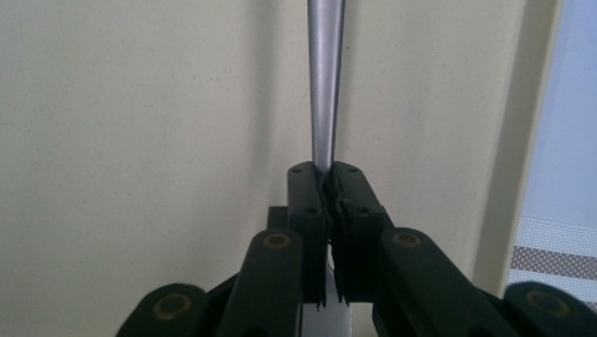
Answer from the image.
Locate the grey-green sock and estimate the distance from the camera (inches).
This photo doesn't show any grey-green sock.

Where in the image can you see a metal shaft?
column 325, row 80

